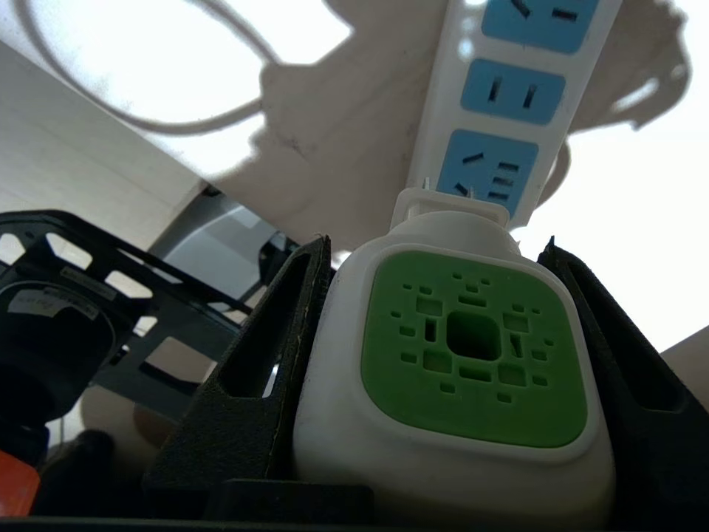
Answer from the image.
> Where along the depth axis is the power strip near [509, 89], counting from the camera? [cm] A rough figure will do.
16 cm
> What's farther from the viewpoint: the surface at [400, 295] or the surface at [670, 246]?
the surface at [670, 246]
> Which is closer to the camera if you compare the surface at [122, 231] and the surface at [374, 106]?
the surface at [374, 106]
> I'd like to know how much farther the surface at [405, 182] is than the surface at [487, 359] from where the camera is. [cm] A rough figure will do.
13 cm
> Please tell me the depth of the surface at [444, 444] as seen from the camera. [cm] A rough figure will do.
7 cm
> Find the real distance, not the image one, between the power strip near [509, 89] and the surface at [405, 182]. [cm] A rough figure will do.
7 cm
